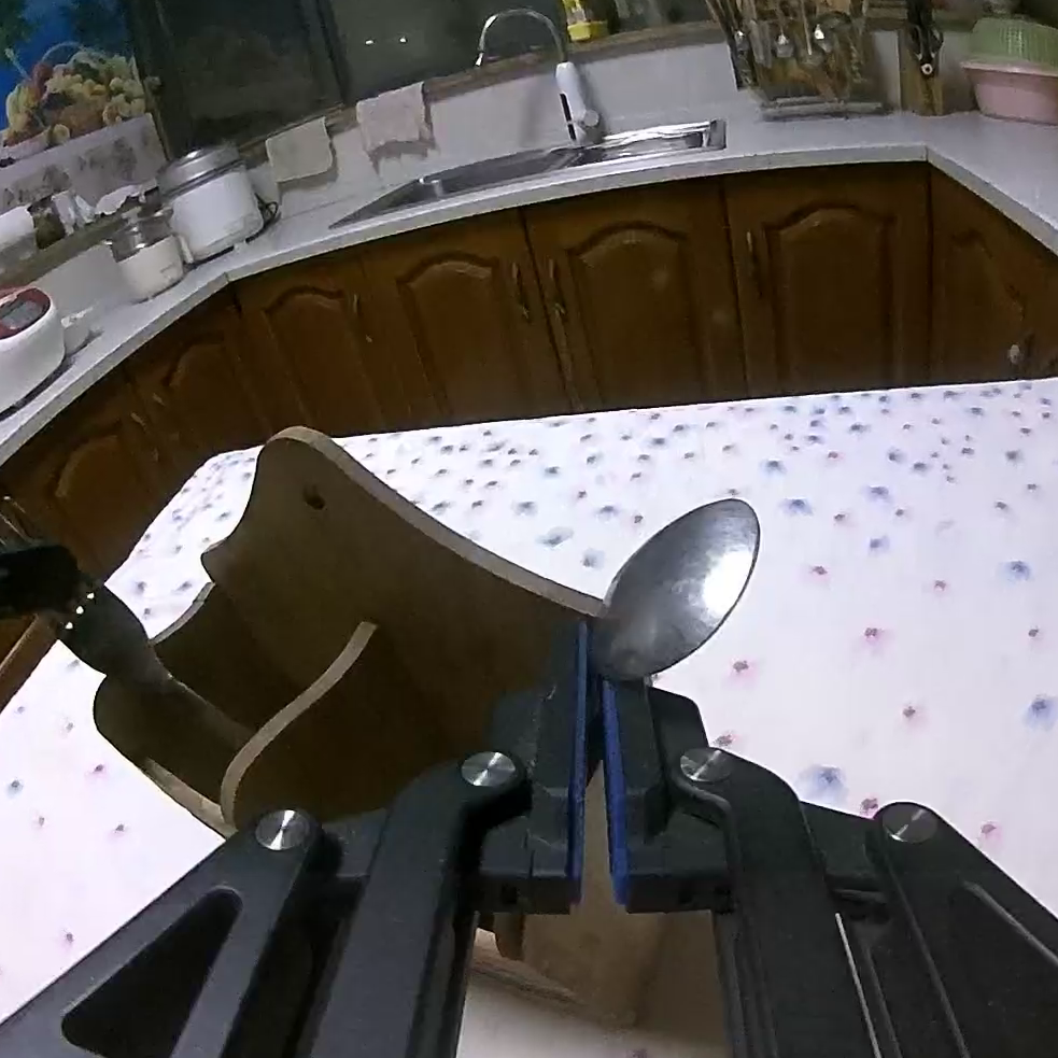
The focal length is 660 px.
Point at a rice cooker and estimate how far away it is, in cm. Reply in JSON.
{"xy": [206, 185], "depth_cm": 140.4}
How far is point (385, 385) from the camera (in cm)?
139.6
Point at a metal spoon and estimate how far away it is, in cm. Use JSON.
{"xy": [673, 593], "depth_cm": 10.6}
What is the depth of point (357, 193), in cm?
168.0
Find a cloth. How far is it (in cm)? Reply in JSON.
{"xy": [392, 117], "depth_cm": 154.0}
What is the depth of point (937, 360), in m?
1.072
